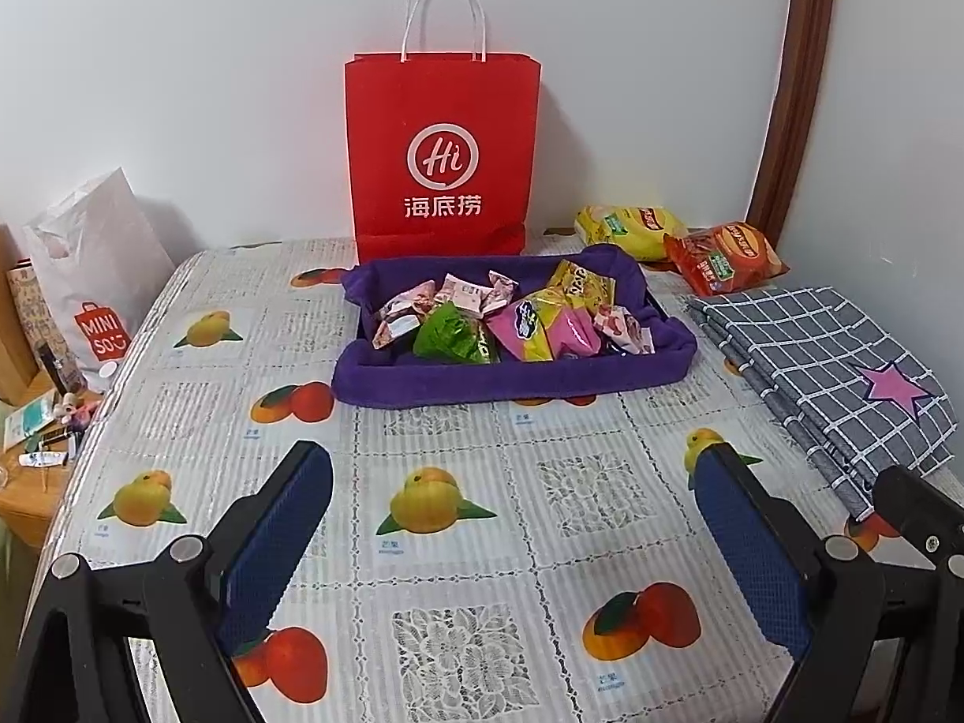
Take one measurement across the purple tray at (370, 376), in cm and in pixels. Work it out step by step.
Real span ≈ 33.0 cm
Opposite edges: (359, 335), (666, 315)
Span in pixels = √((666 - 359)² + (335 - 315)²) = 308 px
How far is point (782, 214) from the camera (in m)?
0.793
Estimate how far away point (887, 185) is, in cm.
54.9
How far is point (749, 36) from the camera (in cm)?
63.9
